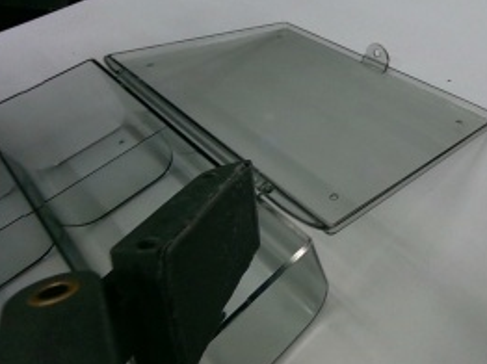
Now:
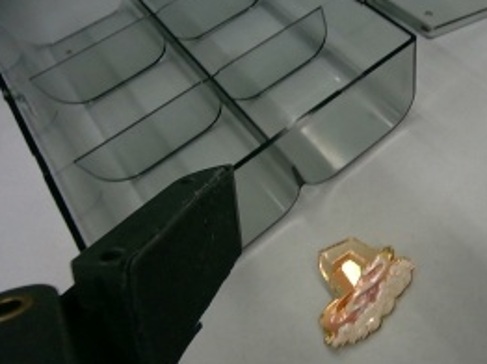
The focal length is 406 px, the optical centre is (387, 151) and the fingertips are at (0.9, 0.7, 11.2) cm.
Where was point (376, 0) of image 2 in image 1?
[271, 196]
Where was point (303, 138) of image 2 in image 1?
out of view
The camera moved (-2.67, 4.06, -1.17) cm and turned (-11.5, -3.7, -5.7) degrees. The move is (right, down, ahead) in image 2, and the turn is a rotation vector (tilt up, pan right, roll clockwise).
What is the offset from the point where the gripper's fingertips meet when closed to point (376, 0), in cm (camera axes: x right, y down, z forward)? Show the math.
Match in image 1: (271, 196)
Lens distortion: small
With the camera's turn undone = (271, 196) rotated by (11.5, 3.7, 5.7) degrees = (299, 104)
Parallax in y = 104 - 0 = 104 px
Pixels from centre = 104 - 151 = -47 px
Depth = (focal length * move down - pixels from centre * move ahead) / parallax = (406 * 4.06 - (-47) * (-1.17)) / 104 = (1648.36 - 54.99) / 104 = 1593.37 / 104 = 15.3 cm
Right of the camera = (x - centre x) * depth / focal length = (376 - 387) * 15.3 / 406 = -0.4 cm
Down from the camera = (y - centre y) * depth / focal length = (0 - 151) * 15.3 / 406 = -5.7 cm
Offset = (right, down, depth) - fingertips = (-0.4, -5.7, 15.3) - (0.9, 0.7, 11.2) = (-1.3, -6.4, 4.1) cm
Between the fingers? no
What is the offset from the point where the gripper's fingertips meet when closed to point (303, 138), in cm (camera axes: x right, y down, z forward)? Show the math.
Match in image 1: out of view, so can't triangulate
Depth ≈ 13.4 cm
Right of the camera = (x - centre x) * depth / focal length = (303 - 387) * 13.4 / 406 = -2.8 cm
Down from the camera = (y - centre y) * depth / focal length = (138 - 151) * 13.4 / 406 = -0.4 cm
Offset = (right, down, depth) - fingertips = (-2.8, -0.4, 13.4) - (0.9, 0.7, 11.2) = (-3.7, -1.1, 2.2) cm
Between the fingers? no
